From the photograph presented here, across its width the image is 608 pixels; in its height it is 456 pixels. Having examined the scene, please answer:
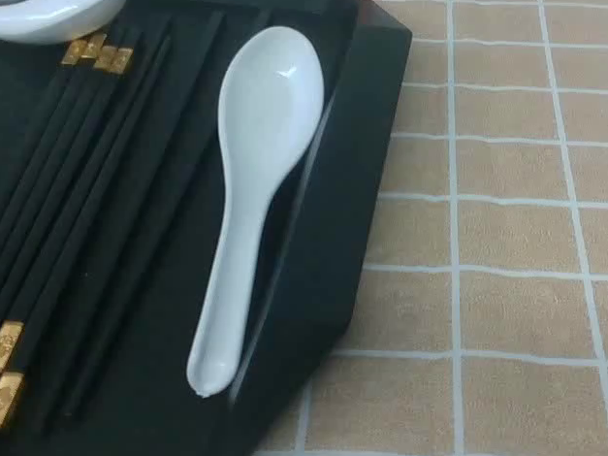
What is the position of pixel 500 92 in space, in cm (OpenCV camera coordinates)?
(9.4, -6.5, 41.3)

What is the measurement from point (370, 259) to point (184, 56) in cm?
16.1

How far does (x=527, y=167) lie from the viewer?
37.2cm

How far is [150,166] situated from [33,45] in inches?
4.58

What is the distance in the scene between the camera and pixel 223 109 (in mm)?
367

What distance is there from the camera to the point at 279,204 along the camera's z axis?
0.346m

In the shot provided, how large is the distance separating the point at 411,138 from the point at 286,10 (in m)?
0.112

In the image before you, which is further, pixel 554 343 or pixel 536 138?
pixel 536 138

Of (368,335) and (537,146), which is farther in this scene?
(537,146)

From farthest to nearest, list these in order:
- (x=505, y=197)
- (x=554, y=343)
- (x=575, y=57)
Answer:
(x=575, y=57)
(x=505, y=197)
(x=554, y=343)

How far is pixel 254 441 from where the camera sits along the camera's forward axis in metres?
0.271

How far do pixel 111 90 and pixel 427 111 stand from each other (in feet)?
0.477

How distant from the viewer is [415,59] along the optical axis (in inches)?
17.12

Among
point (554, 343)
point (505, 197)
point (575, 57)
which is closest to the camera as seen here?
point (554, 343)

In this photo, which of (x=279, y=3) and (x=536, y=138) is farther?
(x=279, y=3)

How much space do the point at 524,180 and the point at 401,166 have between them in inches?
2.06

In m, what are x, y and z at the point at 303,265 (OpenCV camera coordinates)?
(0.000, 0.013, 0.310)

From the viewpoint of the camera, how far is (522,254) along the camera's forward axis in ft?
1.099

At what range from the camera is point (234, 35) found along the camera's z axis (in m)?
0.447

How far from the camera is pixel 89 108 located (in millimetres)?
405

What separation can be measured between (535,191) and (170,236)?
150mm

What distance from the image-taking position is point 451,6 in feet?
1.551

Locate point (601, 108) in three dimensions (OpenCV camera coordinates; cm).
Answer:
(13.9, -5.6, 40.1)
